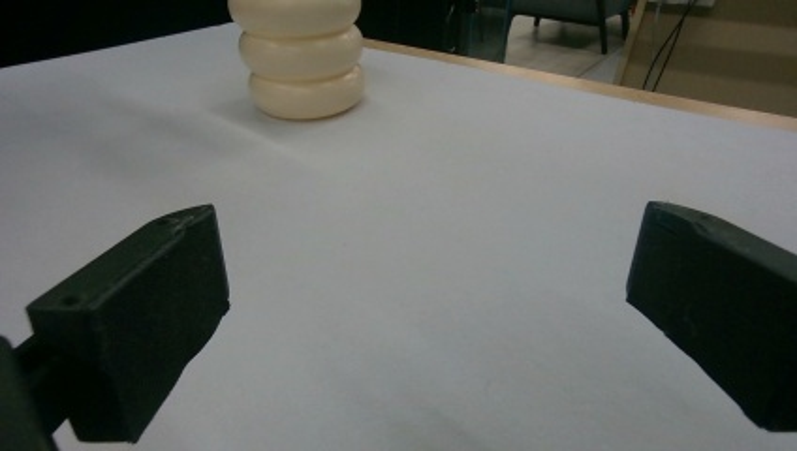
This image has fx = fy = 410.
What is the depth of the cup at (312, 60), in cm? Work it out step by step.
True span ≈ 9.1 cm
Edges: (243, 60), (358, 60)
Apparent span = 358 − 243 = 115 px
Distance from the camera = focal length × true span / apparent span = 410 × 9.1 / 115 = 32.4 cm
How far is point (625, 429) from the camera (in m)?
0.138
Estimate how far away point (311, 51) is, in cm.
31.0
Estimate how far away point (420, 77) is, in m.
0.428
